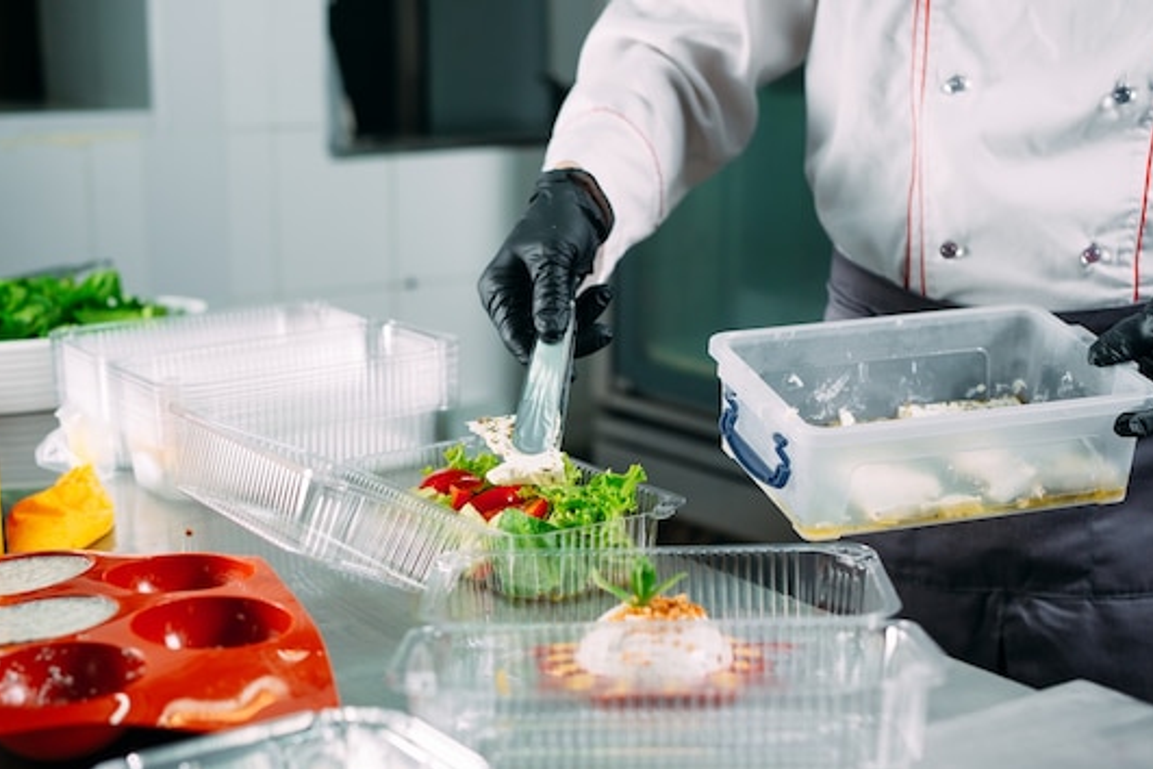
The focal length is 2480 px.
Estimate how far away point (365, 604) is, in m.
1.469
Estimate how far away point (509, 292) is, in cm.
163.7
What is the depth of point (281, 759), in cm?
117.1
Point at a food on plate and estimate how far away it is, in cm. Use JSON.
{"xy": [46, 305], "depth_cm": 191.0}
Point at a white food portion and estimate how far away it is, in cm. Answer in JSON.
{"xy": [37, 620], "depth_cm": 131.4}
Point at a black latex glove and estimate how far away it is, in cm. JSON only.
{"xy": [550, 268], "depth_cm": 158.6}
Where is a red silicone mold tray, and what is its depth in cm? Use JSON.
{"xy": [124, 648], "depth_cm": 127.5}
